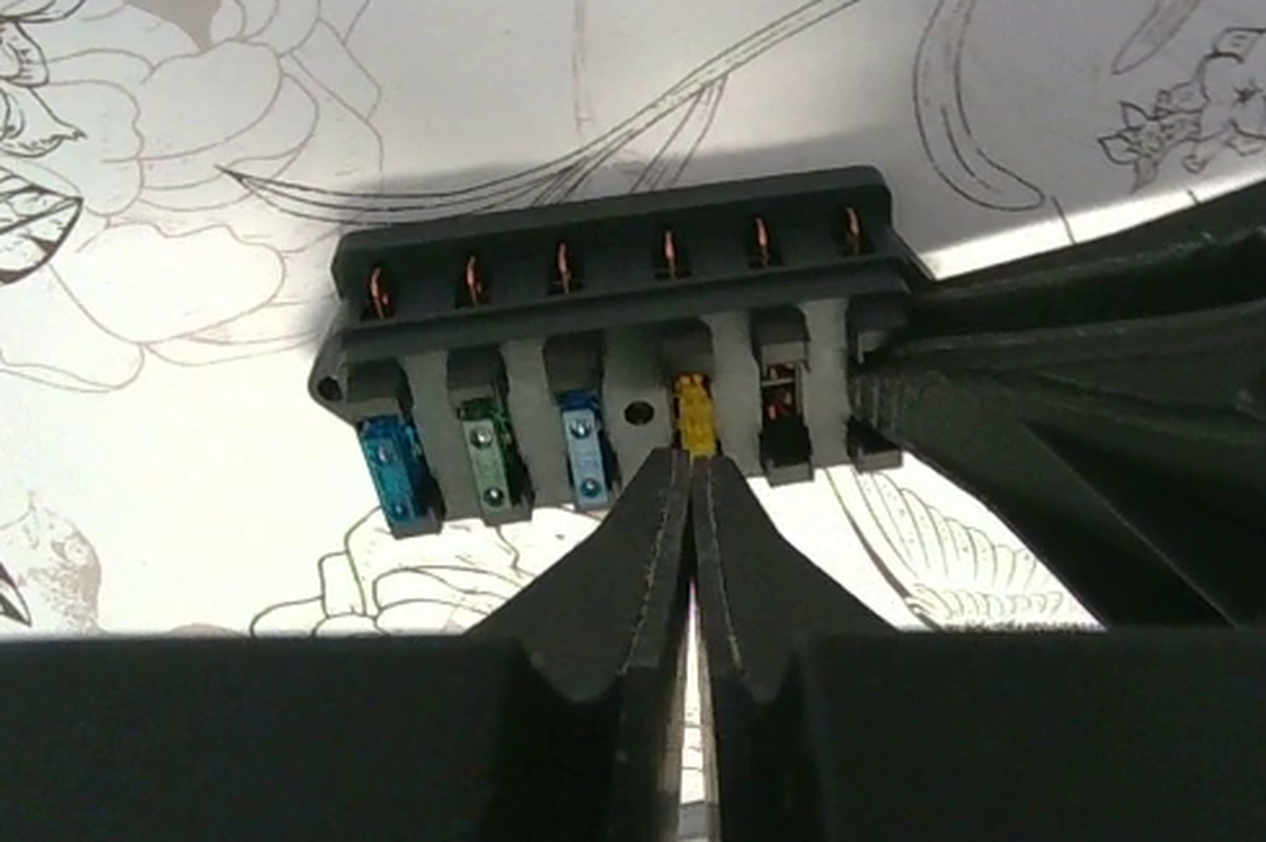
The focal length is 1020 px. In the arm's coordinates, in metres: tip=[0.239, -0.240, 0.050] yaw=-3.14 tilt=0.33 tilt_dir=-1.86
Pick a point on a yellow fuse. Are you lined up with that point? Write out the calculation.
Yellow fuse: at (693, 409)
Where the gripper would land: (650, 403)
Error right in the image ≈ 0.007 m
Error up in the image ≈ 0.002 m
Image right, in the arm's axes = (cos(yaw), sin(yaw)) = (cos(-3.14), sin(-3.14)) = (-1.000, -0.002)
Image up, in the arm's axes = (-sin(yaw), cos(yaw)) = (0.002, -1.000)
Move = error right × image right + error up × image up = 0.007 × (-1.000, -0.002) + 0.002 × (0.002, -1.000) = (-0.007, -0.002) m
Goal = tip + move = (0.239, -0.240) + (-0.007, -0.002) = (0.232, -0.242) m
Distance to move = √((-0.007)² + (-0.002)²) = 0.007 m
Lined up (within 0.02 m)? 0.007 < 0.02, so yes
